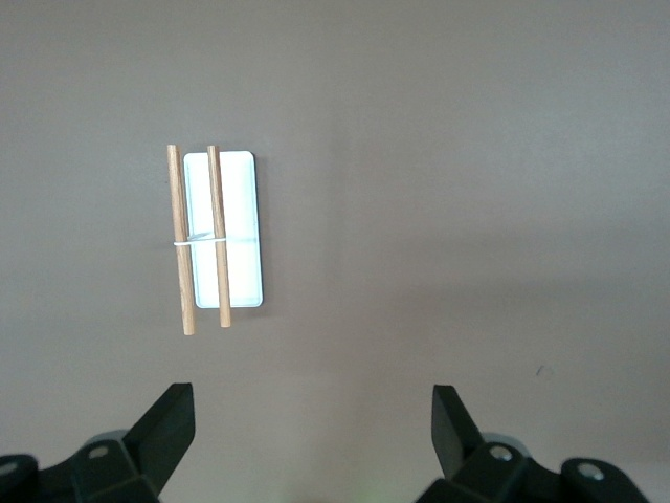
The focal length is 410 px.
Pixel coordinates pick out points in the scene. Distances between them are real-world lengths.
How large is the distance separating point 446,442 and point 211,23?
25.81 inches

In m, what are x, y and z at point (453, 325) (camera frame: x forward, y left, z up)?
(0.652, -0.186, -0.112)

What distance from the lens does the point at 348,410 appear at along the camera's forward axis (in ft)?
2.208

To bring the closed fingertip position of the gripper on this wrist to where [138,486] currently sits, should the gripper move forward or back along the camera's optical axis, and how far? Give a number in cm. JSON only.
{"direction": "back", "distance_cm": 7.7}

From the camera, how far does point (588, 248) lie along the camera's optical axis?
633 mm

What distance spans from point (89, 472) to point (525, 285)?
0.650 m

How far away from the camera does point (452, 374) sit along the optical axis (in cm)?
66.2

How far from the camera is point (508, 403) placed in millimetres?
668

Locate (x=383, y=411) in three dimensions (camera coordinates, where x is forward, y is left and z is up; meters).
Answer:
(0.672, -0.075, -0.258)

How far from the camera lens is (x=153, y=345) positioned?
663mm

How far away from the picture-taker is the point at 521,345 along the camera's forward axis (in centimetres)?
65.4

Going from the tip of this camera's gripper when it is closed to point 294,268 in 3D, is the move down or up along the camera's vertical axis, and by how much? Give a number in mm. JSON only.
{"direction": "up", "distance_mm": 42}

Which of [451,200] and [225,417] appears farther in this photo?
[225,417]

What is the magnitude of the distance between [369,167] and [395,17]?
22.0cm

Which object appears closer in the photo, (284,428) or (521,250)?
(521,250)

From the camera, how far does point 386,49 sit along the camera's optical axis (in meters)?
0.598

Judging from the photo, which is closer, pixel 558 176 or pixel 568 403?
pixel 558 176

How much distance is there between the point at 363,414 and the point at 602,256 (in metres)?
0.459

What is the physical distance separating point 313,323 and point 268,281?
0.099m

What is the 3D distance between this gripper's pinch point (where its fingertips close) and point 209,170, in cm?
42.4

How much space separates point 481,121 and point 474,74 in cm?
6.8

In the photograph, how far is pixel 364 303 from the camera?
0.649 m

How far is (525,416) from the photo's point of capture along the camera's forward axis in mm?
670

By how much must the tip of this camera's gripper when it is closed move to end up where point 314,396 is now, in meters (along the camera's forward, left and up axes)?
(0.507, 0.029, -0.170)

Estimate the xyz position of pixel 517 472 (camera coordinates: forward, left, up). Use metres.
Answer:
(0.097, -0.043, -0.052)
